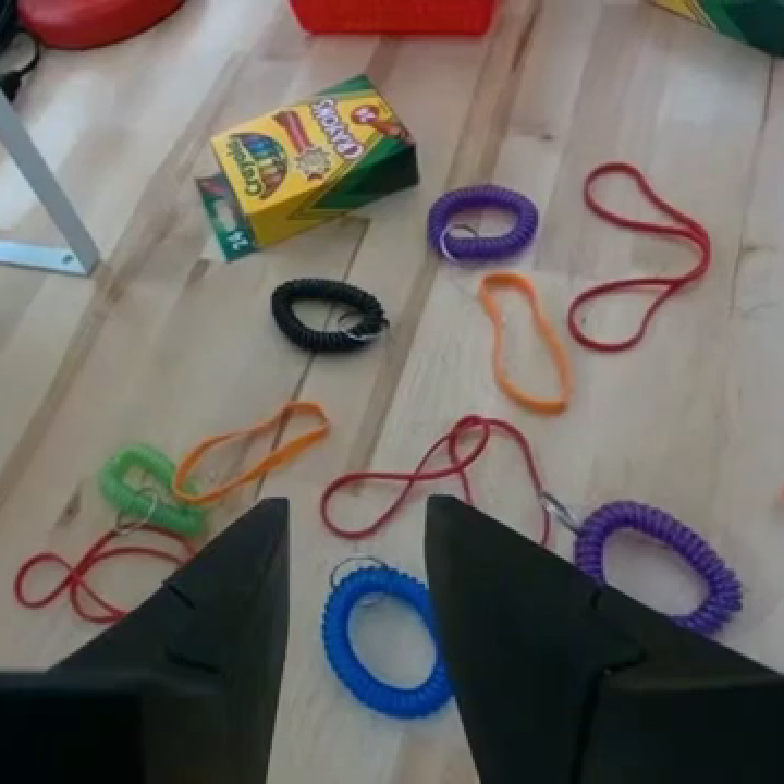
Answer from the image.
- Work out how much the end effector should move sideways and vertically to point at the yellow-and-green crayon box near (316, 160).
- 0.0 cm to the left, 4.7 cm up.
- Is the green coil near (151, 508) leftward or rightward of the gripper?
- Left.
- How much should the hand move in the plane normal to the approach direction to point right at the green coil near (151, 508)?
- 7.5 cm to the left, 9.6 cm down.
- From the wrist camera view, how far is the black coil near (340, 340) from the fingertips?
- 23.2 cm.
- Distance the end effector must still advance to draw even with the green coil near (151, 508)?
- 17.9 cm.
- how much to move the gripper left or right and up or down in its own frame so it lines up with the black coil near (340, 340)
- 1.0 cm to the right, 3.4 cm down.
